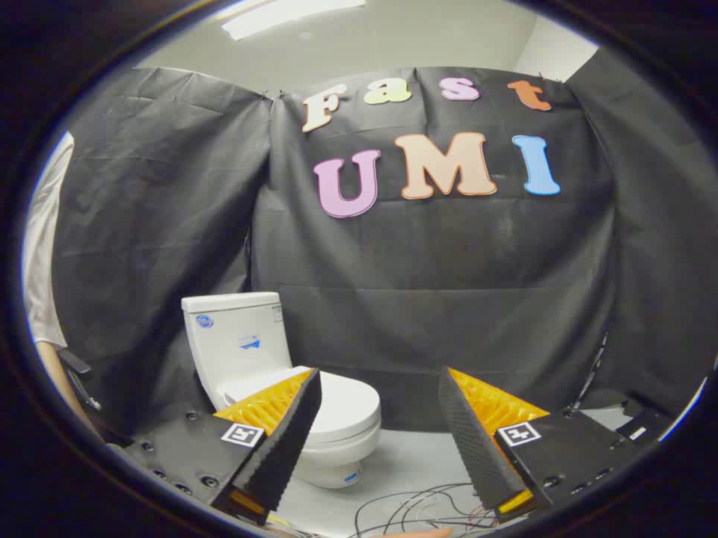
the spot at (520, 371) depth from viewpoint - 28.0 inches.
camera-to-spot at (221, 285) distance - 37.2 inches.
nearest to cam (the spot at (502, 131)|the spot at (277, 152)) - The spot at (502, 131).
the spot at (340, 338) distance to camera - 37.8 inches.
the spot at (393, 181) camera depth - 33.3 inches.
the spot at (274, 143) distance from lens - 40.8 inches.
